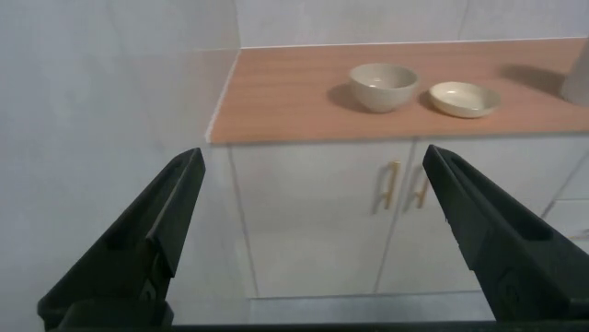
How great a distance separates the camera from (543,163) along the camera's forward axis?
68.4cm

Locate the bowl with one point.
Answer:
(383, 87)

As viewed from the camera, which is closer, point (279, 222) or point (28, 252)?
point (28, 252)

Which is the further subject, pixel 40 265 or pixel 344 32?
pixel 344 32

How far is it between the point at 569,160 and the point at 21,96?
37.53 inches

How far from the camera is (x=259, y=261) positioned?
0.864m

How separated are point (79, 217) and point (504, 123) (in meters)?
0.726

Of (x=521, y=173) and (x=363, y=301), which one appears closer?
(x=521, y=173)

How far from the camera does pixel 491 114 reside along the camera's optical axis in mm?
638

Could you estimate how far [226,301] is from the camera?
722mm

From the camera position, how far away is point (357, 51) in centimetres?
97.8

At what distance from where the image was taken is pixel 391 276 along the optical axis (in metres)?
0.959

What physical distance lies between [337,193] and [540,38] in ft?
3.322

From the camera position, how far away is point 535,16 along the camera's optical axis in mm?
1018

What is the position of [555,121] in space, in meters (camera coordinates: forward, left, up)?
(0.616, -0.544, 0.097)

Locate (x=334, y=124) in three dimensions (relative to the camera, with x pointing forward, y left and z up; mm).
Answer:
(601, -79, 88)

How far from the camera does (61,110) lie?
9.03 inches

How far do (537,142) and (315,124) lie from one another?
1.606ft
